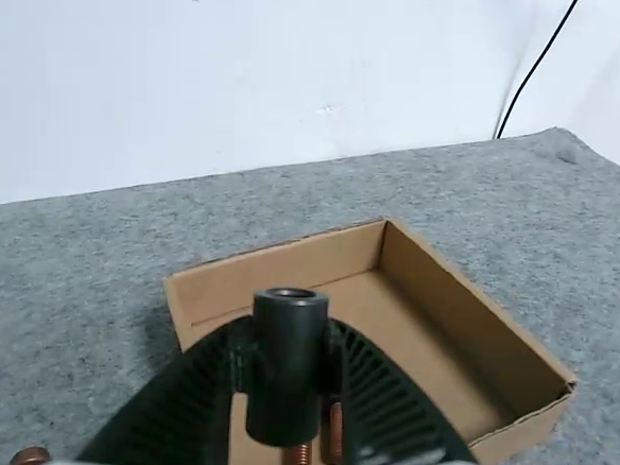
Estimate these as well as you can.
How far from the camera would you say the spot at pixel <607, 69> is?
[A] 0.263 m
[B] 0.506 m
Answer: [B] 0.506 m
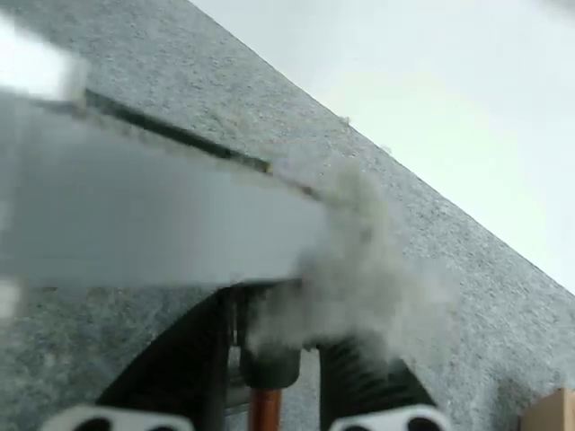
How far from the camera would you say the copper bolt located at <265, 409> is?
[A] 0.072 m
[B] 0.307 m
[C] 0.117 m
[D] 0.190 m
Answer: [C] 0.117 m
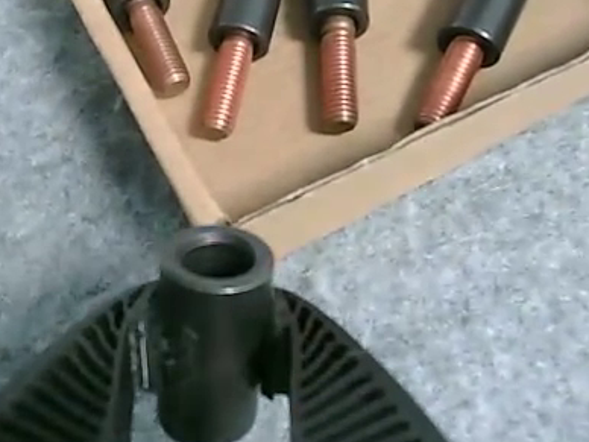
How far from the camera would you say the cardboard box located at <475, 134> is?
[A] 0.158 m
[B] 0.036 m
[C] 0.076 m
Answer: [A] 0.158 m
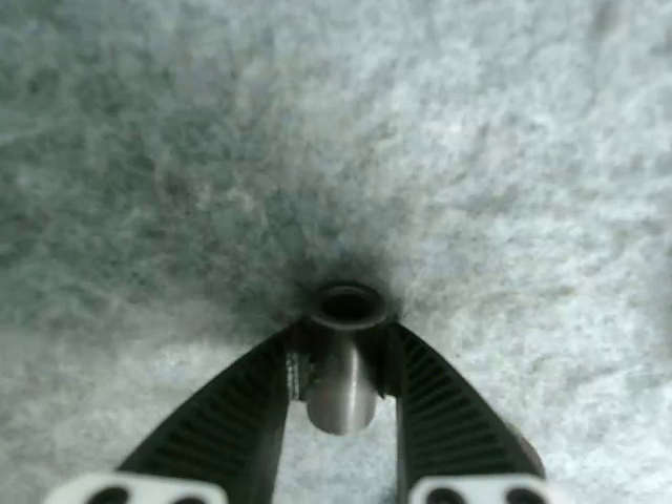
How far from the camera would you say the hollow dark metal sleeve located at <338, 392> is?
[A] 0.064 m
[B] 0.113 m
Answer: [B] 0.113 m
